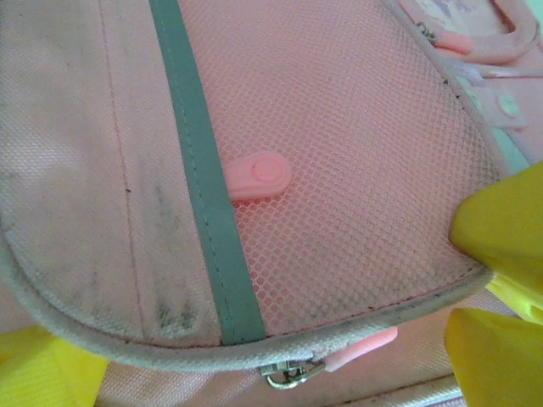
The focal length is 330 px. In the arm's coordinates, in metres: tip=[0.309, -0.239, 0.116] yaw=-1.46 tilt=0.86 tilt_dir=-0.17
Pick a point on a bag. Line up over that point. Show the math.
Bag: pixel (325, 120)
Going straight down, the gripper lands at: (278, 325)
Gap right in the picture ≈ 0.013 m
Gap up in the picture ≈ 0.063 m
Picture right, in the arm's axes = (cos(yaw), sin(yaw)) = (cos(-1.46), sin(-1.46)) = (0.111, -0.994)
Picture up, in the arm's axes = (-sin(yaw), cos(yaw)) = (0.994, 0.111)
Move = gap right × picture right + gap up × picture up = 0.013 × (0.111, -0.994) + 0.063 × (0.994, 0.111) = (0.064, -0.006) m
Goal = tip + move = (0.309, -0.239) + (0.064, -0.006) = (0.373, -0.245) m
Length of the move = √(0.064² + (-0.006)²) = 0.064 m
Already lined up (within 0.02 m)? 0.064 ≥ 0.02, so no
